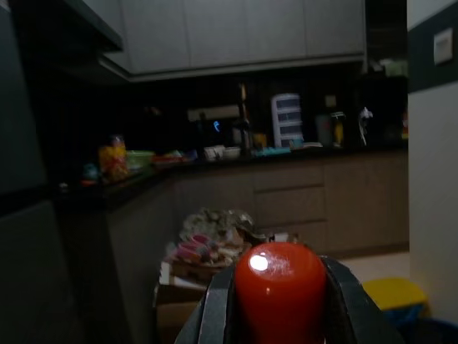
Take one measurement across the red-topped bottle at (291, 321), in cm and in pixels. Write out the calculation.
Actual size ≈ 2.1 cm
Edges: (240, 321), (322, 321)
Size in the image = 322 - 240 = 82 px
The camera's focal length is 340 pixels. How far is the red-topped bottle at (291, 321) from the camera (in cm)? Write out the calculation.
Depth = focal length × actual size / size in the image = 340 × 2.1 / 82 = 8.7 cm
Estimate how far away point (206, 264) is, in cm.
139.4
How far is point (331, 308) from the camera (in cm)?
8.5
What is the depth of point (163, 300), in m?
1.32
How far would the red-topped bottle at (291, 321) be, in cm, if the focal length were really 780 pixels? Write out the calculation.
Depth = focal length × actual size / size in the image = 780 × 2.1 / 82 = 20.0 cm
